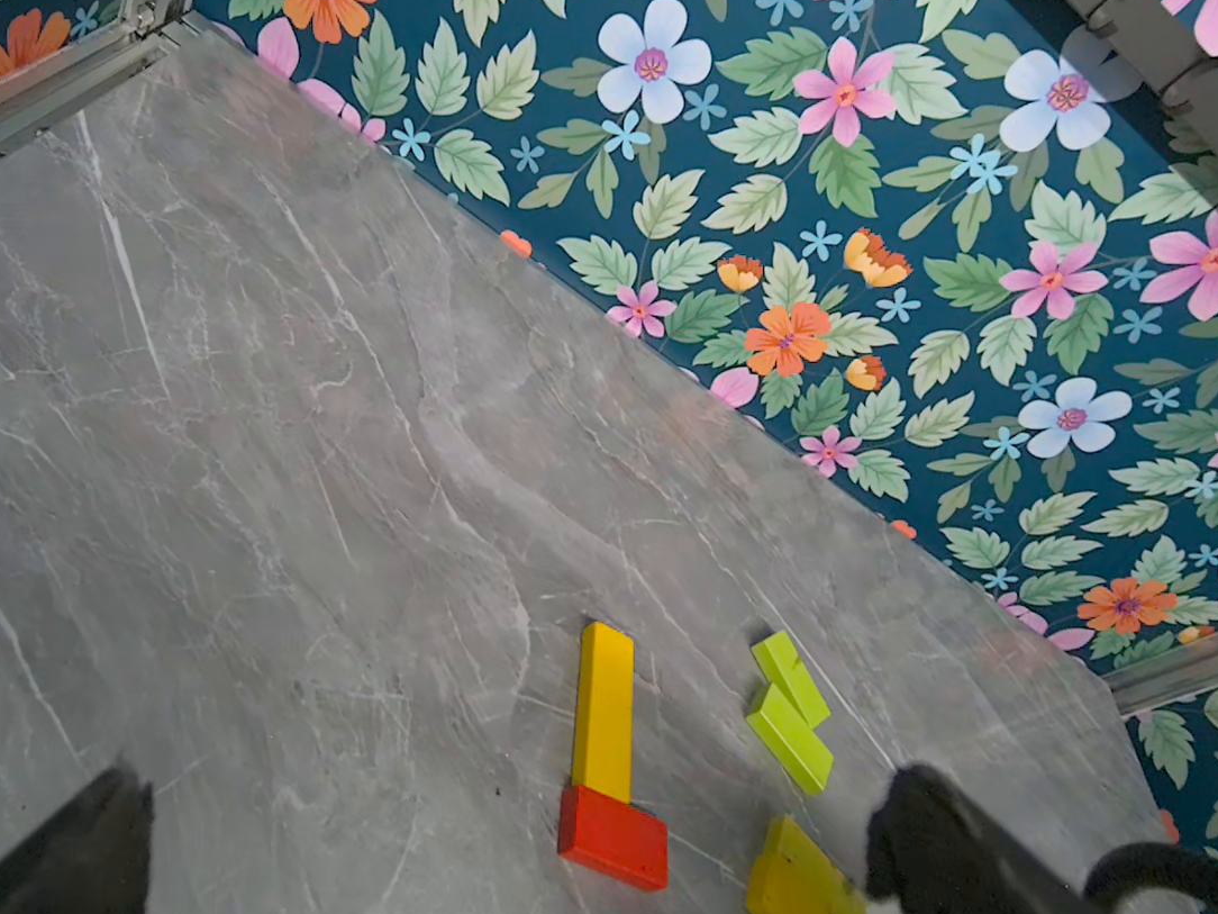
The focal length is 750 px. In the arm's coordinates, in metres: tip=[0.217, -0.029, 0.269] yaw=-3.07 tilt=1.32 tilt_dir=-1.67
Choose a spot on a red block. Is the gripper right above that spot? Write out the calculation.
Red block: at (608, 833)
Where the gripper would land: below the image
Offset right in the image ≈ 0.203 m
Offset up in the image ≈ 0.088 m
Image right, in the arm's axes = (cos(yaw), sin(yaw)) = (cos(-3.07), sin(-3.07)) = (-0.997, -0.072)
Image up, in the arm's axes = (-sin(yaw), cos(yaw)) = (0.072, -0.997)
Move = offset right × image right + offset up × image up = 0.203 × (-0.997, -0.072) + 0.088 × (0.072, -0.997) = (-0.196, -0.102) m
Goal = tip + move = (0.217, -0.029) + (-0.196, -0.102) = (0.021, -0.131) m
Distance to move = √((-0.196)² + (-0.102)²) = 0.221 m
Lined up (within 0.02 m)? 0.221 ≥ 0.02, so no
